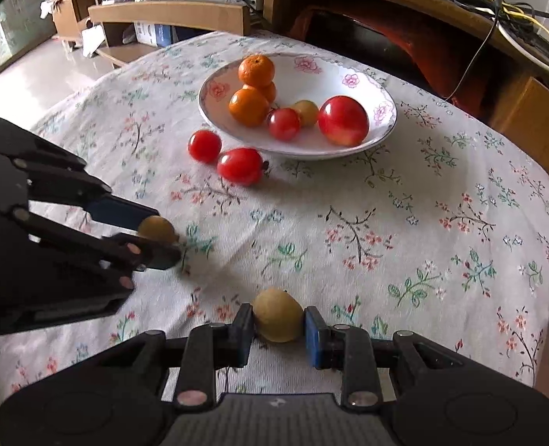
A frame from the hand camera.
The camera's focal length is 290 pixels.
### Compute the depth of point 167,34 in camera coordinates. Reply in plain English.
From the look of it, point 167,34 is 61.3 centimeters from the camera.

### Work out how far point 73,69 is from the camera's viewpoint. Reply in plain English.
From the lens, point 73,69 is about 118.8 centimeters away.

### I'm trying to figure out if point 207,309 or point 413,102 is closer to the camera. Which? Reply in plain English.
In the depth comparison of point 207,309 and point 413,102, the closer one is point 207,309.

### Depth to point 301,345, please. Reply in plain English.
The distance from the camera to point 301,345 is 15.2 centimeters.

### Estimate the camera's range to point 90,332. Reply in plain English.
Along the camera's viewing axis, point 90,332 is 15.0 centimeters out.

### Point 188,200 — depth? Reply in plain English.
From where the picture was taken, point 188,200 is about 21.0 centimeters away.

